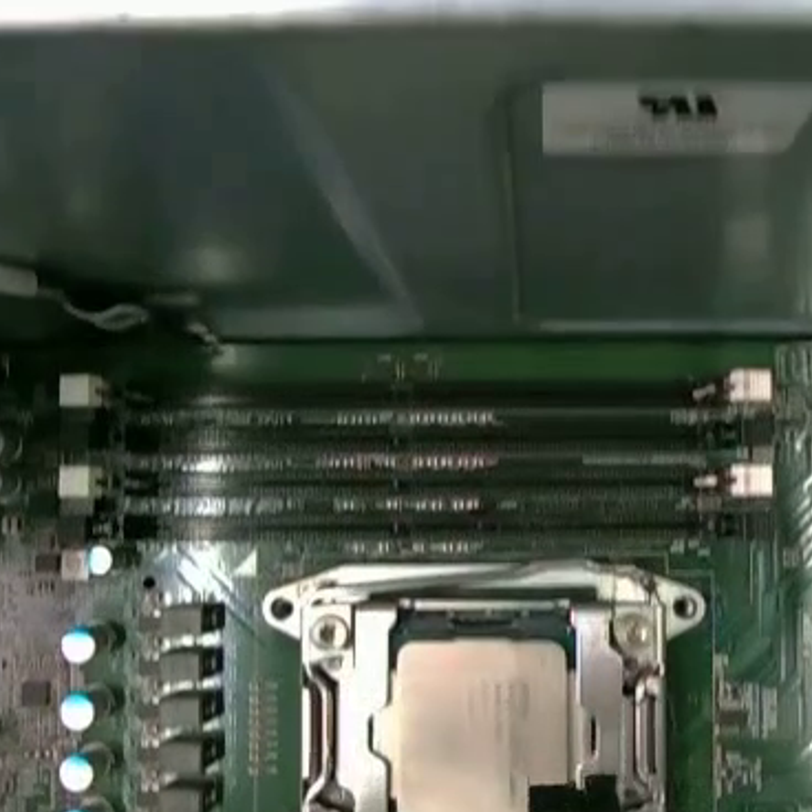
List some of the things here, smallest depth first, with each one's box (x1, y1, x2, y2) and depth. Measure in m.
cylindrical capacitor: [60, 744, 115, 794]; 0.195 m
cylindrical capacitor: [60, 684, 115, 733]; 0.196 m
cylindrical capacitor: [60, 622, 121, 666]; 0.196 m

